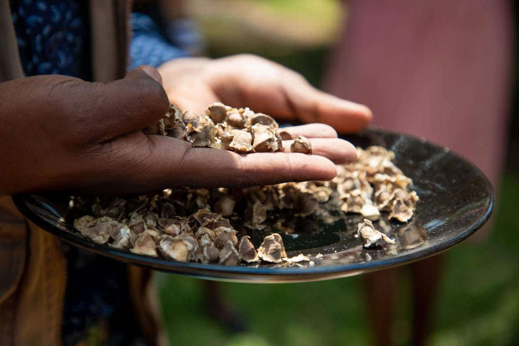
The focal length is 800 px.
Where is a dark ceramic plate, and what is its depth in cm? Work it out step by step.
Location: (337, 242)
Edges: (28, 217), (493, 202)
Apparent span = √((493 − 28)² + (217 − 202)²) = 465 px
True span ≈ 24.5 cm
Depth = focal length × true span ÷ apparent span = 800 × 24.5 ÷ 465 = 42.2 cm
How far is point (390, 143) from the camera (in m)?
0.543
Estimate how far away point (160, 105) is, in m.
0.395
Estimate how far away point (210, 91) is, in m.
0.537
